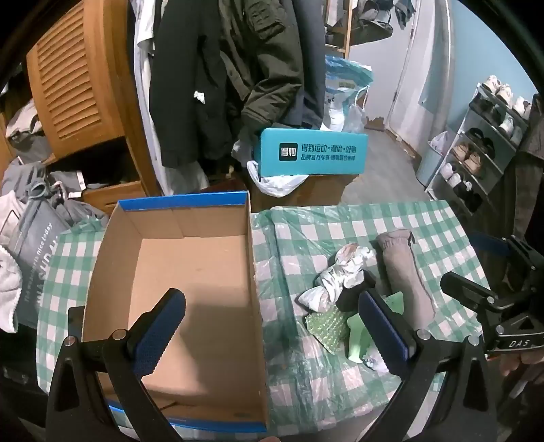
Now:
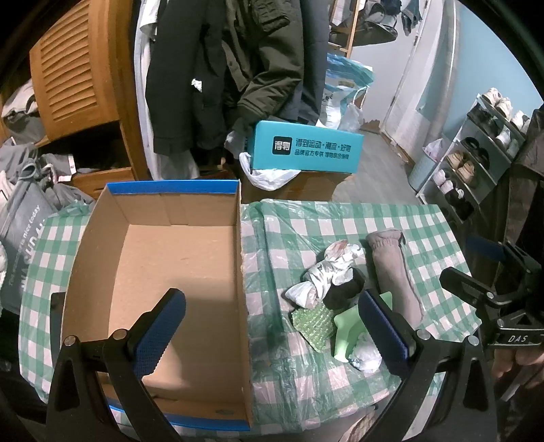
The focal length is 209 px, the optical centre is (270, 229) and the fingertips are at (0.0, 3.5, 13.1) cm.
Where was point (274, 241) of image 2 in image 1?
[286, 248]
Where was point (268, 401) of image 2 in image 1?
[284, 403]
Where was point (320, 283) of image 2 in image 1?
[332, 287]
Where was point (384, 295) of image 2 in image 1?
[394, 295]
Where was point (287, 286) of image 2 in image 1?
[300, 291]
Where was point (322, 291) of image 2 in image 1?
[334, 295]
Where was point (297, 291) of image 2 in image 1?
[310, 296]
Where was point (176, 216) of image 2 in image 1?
[189, 228]
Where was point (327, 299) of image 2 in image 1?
[339, 302]
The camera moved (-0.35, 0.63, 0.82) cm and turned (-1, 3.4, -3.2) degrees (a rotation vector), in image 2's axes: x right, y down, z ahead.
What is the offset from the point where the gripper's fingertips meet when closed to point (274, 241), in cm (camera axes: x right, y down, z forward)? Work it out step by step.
Same point in image 1: (286, 248)
Lens distortion: small
With the camera's turn undone = (286, 248) rotated by (1, -3.4, 3.2) degrees = (273, 245)
Disparity in y = 245 - 241 = 4 px, too small to triangulate
Estimated depth ≈ 35.4 cm
Right of the camera = (x - centre x) * depth / focal length = (274 - 270) * 35.4 / 209 = 0.7 cm
Down from the camera = (y - centre y) * depth / focal length = (241 - 229) * 35.4 / 209 = 2.0 cm
From the fingertips = (right, down, depth) - fingertips = (0.7, 2.0, 35.4) - (0.0, 3.5, 13.1) = (0.7, -1.5, 22.3) cm
Between the fingers? no
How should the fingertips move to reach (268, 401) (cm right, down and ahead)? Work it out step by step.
Same point in image 1: (284, 403)
Lens distortion: too large to triangulate
Estimated depth ≈ 20.9 cm
Right of the camera ≈ -0.3 cm
Down from the camera ≈ 23.1 cm
From the fingertips = (right, down, depth) - fingertips = (-0.3, 23.1, 20.9) - (0.0, 3.5, 13.1) = (-0.3, 19.6, 7.8) cm
Between the fingers? no
